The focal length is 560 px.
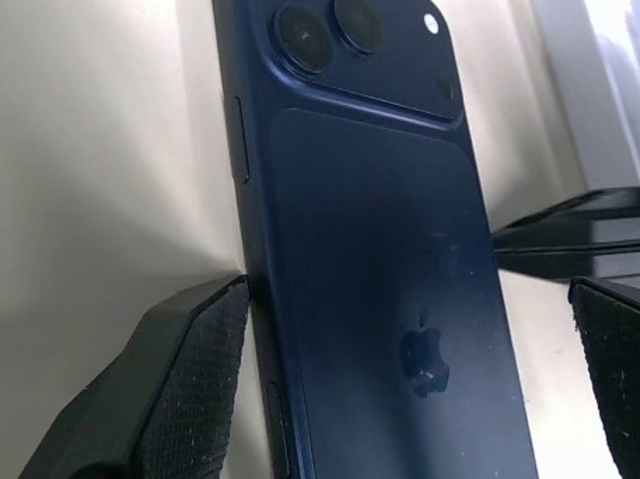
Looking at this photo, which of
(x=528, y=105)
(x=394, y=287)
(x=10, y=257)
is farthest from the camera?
(x=528, y=105)

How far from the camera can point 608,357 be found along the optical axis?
8.6 centimetres

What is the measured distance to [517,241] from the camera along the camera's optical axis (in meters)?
0.150

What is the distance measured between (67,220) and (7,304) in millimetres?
16

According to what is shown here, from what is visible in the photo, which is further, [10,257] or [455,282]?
[455,282]

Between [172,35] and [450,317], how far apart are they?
0.291 ft

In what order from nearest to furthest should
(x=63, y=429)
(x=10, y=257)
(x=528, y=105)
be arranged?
(x=63, y=429) < (x=10, y=257) < (x=528, y=105)

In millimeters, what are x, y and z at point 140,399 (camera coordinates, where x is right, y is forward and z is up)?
(-20, 64, -18)

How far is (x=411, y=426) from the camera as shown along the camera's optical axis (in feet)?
0.386

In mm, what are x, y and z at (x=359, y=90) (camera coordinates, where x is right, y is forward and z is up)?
(9, 130, 35)

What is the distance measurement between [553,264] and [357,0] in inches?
3.42

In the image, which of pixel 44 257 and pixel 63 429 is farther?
pixel 44 257

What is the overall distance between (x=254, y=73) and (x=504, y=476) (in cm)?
11.2

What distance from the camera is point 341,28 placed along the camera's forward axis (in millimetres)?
128

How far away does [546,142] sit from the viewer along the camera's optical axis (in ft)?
0.719

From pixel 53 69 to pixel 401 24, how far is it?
0.090 m

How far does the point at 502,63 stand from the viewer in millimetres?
208

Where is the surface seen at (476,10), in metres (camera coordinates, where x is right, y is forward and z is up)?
(0.059, 0.204, 0.086)

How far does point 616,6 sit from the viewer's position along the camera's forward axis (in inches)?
10.55

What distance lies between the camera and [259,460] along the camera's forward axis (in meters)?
0.103

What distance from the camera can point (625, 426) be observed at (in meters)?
0.080

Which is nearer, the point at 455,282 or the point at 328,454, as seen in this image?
the point at 328,454
